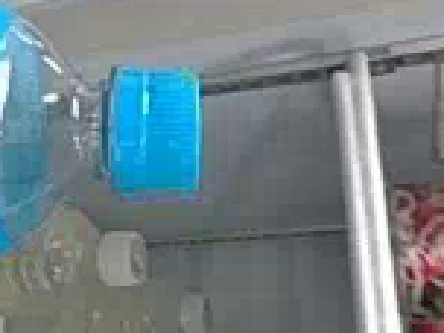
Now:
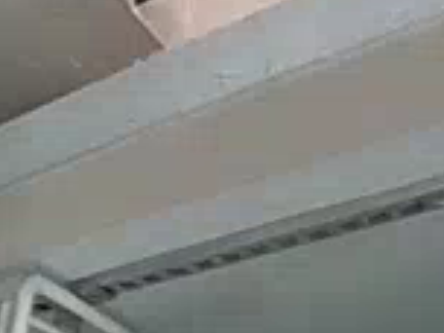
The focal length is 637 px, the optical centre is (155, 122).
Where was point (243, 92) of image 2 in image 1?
[24, 9]
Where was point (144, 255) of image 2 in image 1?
out of view
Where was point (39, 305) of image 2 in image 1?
out of view
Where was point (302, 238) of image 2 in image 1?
hidden
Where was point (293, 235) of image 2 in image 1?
hidden
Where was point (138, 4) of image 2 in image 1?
out of view
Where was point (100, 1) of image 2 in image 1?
out of view
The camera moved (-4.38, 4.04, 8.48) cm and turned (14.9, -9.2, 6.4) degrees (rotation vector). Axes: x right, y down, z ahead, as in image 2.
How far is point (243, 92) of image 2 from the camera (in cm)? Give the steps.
Match in image 1: (24, 9)
Lens distortion: small
Corrected for the turn = (24, 9) rotated by (-14.9, 9.2, -6.4) degrees = (127, 186)
Disparity in x = 127 - 243 = -116 px
Pixels from centre = 127 - 155 = -28 px
Depth = (focal length * move right - pixels from centre * move ahead) / disparity = (637 * (-4.38) - (-28) * 8.48) / (-116) = (-2790.06 - (-237.44)) / (-116) = -2552.62 / (-116) = 22.0 cm
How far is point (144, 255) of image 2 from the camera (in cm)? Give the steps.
Match in image 1: out of view, so can't triangulate
Depth by eye: about 30.1 cm
